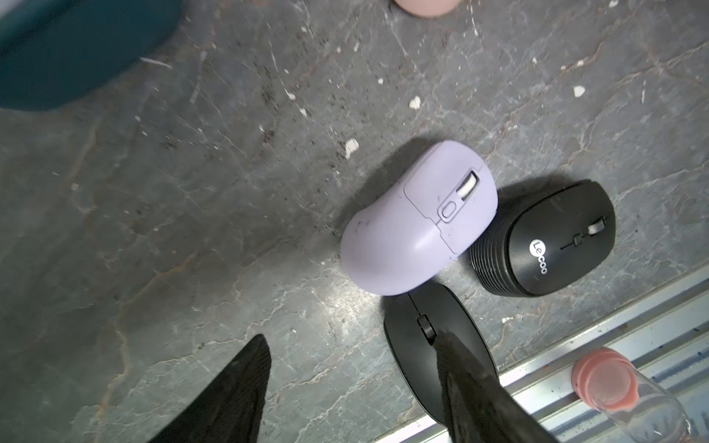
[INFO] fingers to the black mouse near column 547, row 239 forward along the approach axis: 6 centimeters
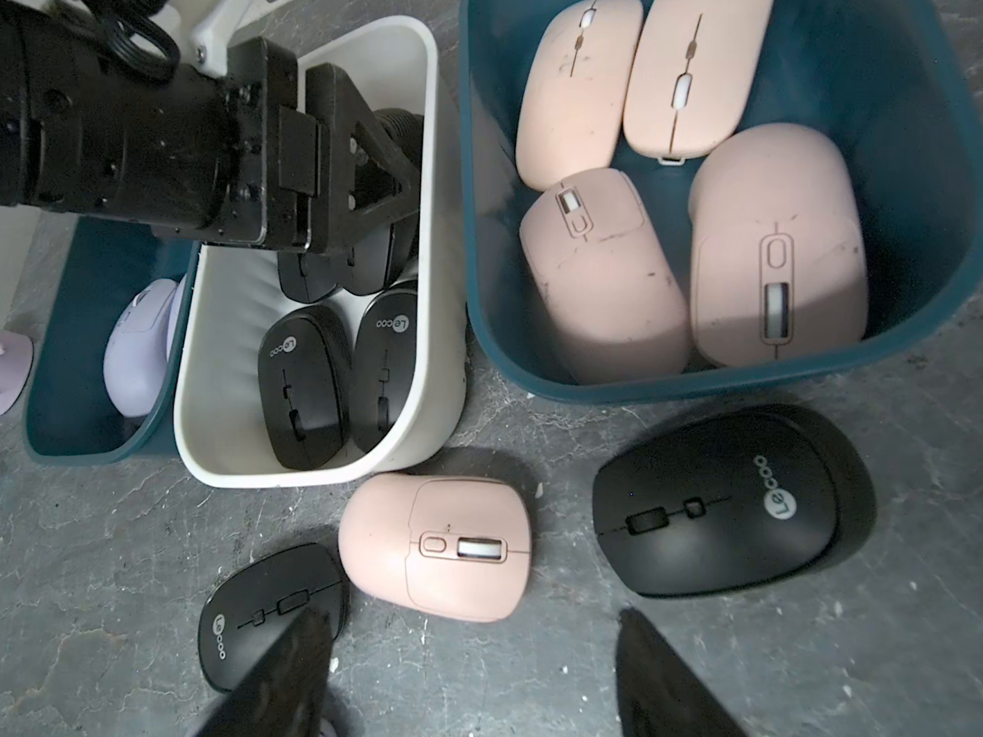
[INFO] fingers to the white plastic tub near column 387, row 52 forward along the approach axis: 26 centimeters
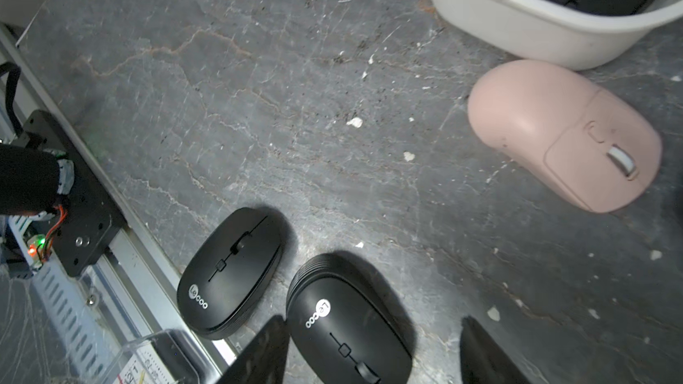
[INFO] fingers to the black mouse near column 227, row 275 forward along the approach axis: 8 centimeters
